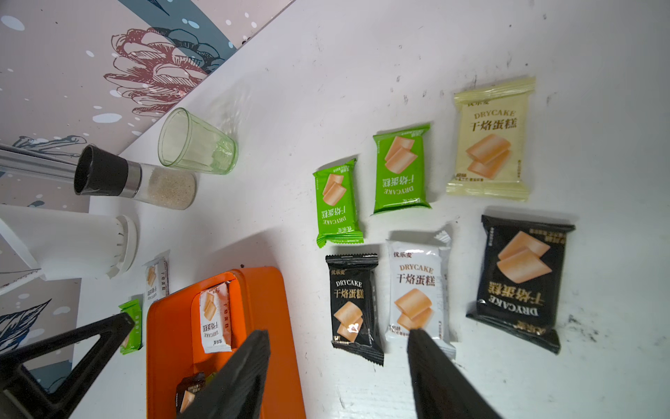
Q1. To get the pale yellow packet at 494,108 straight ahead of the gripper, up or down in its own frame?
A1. up

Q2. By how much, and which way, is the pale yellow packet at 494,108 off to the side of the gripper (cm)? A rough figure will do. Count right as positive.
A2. 12

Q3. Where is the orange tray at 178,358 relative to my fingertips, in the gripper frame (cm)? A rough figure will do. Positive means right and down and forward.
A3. -21, 23, 14

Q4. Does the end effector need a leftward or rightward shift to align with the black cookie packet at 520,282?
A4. right

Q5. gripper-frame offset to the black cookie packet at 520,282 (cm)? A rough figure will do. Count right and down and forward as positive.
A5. 13, 3, 6

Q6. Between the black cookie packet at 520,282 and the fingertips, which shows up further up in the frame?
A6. the black cookie packet at 520,282

